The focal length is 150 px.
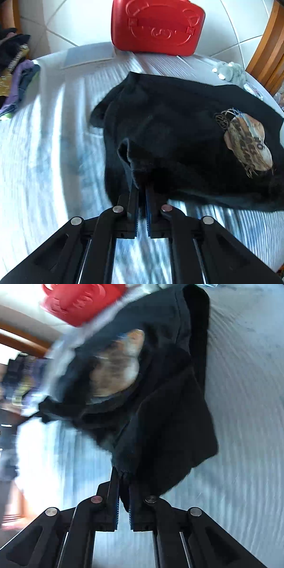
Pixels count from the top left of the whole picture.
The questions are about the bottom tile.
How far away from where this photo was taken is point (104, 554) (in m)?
0.179

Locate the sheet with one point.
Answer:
[266,438]

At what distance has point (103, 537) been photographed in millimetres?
192

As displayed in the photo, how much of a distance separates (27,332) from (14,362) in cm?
56.2

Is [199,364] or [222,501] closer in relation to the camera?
[222,501]

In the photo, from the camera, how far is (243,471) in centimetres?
12.2

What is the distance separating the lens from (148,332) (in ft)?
0.649

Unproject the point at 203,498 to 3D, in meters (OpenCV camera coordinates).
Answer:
(0.071, 0.078, 0.138)

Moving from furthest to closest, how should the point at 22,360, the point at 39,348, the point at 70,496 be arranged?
the point at 39,348
the point at 22,360
the point at 70,496

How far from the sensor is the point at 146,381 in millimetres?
174

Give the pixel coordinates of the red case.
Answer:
(81, 298)

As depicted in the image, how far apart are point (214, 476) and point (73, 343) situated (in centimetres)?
67.8

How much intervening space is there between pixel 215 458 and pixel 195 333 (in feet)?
0.576

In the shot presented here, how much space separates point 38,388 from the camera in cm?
58.0

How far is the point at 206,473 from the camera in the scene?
0.145 m

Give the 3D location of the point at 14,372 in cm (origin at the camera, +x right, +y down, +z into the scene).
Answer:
(-61.6, -28.1, 47.9)

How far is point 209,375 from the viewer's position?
170 mm

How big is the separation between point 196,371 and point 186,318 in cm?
10.1

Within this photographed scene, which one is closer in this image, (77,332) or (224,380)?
(224,380)
